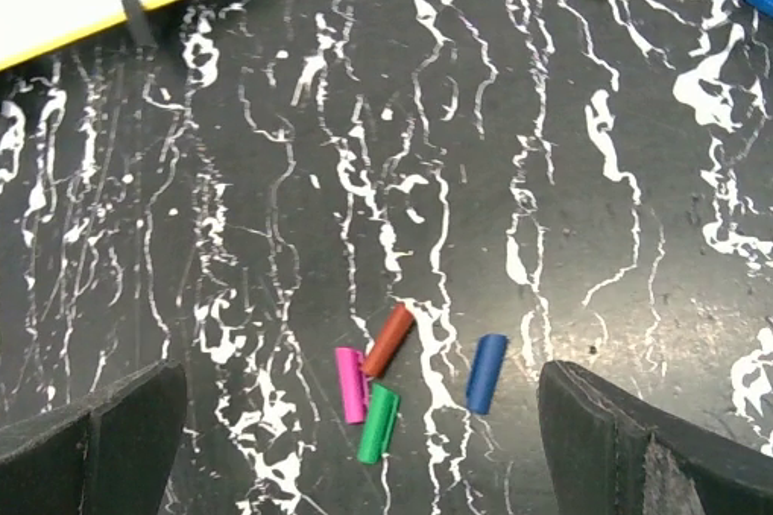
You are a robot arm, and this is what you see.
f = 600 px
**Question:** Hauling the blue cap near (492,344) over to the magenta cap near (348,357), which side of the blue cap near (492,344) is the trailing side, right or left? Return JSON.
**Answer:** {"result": "right"}

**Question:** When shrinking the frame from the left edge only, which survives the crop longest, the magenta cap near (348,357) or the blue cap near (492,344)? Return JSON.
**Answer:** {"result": "the blue cap"}

